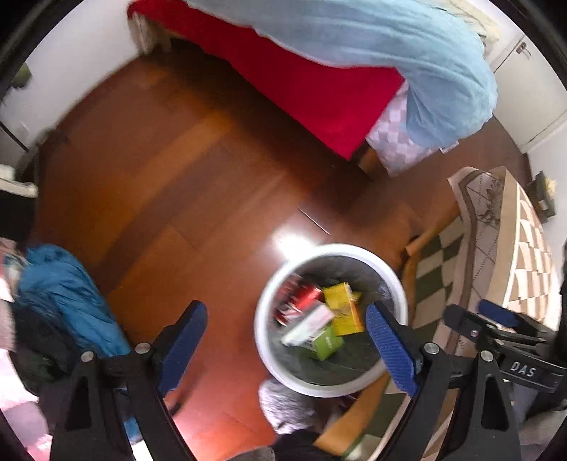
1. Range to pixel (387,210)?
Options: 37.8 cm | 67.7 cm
67.7 cm
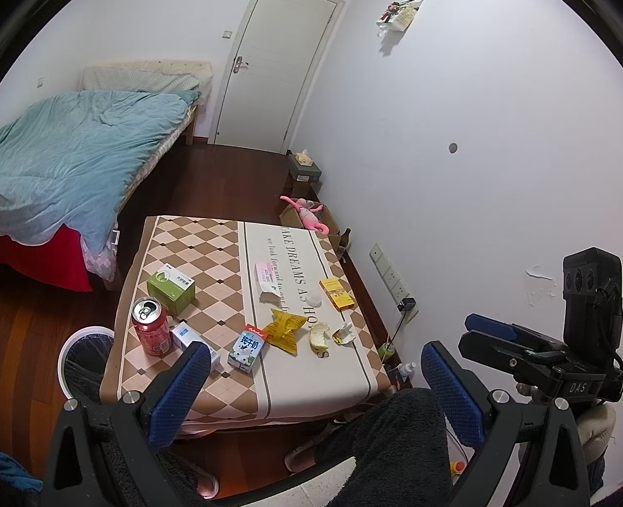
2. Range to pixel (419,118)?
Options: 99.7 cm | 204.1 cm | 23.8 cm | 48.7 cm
99.7 cm
